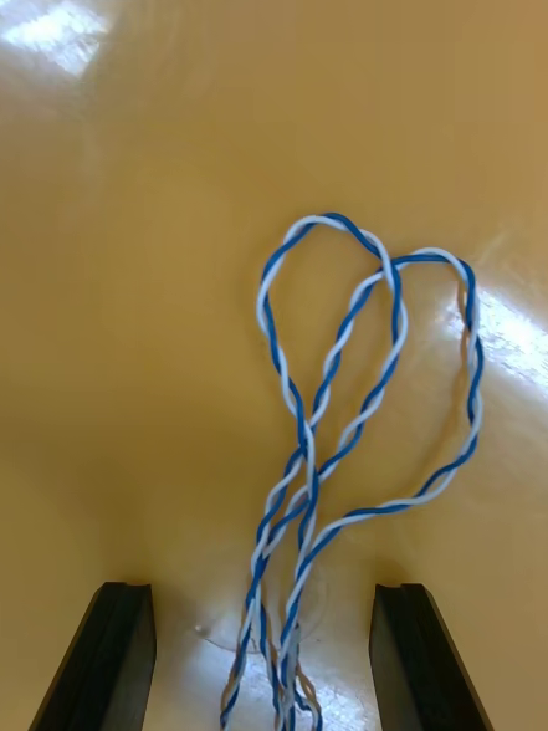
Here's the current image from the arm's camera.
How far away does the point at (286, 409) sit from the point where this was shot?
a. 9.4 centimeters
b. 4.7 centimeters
a. 9.4 centimeters
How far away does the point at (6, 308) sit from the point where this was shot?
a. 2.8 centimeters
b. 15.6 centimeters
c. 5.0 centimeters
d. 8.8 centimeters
d. 8.8 centimeters
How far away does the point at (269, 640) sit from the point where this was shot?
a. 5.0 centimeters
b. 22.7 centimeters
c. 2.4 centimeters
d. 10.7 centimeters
d. 10.7 centimeters
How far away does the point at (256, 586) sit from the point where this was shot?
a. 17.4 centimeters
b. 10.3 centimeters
b. 10.3 centimeters
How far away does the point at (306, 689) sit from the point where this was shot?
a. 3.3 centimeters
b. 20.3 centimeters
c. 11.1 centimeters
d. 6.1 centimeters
c. 11.1 centimeters
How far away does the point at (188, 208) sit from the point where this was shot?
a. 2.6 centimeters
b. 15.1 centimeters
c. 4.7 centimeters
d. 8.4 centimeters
d. 8.4 centimeters
